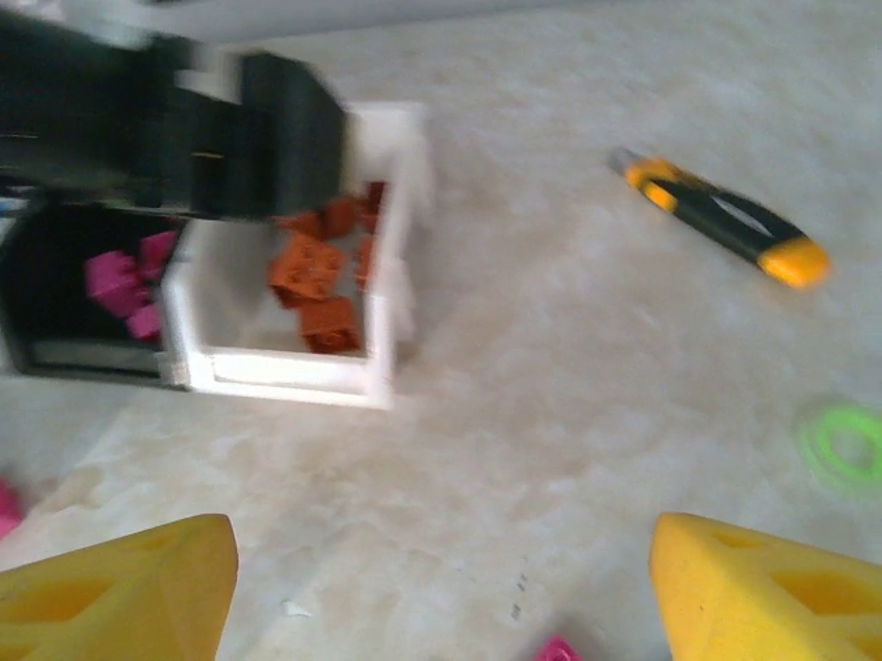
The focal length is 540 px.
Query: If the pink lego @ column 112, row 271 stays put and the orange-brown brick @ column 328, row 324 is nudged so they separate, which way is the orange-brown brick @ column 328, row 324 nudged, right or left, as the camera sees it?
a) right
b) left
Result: a
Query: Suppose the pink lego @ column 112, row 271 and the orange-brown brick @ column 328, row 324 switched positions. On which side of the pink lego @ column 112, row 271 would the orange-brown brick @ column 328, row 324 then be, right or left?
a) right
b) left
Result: b
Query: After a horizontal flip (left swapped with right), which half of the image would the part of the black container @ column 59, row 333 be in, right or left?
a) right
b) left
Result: a
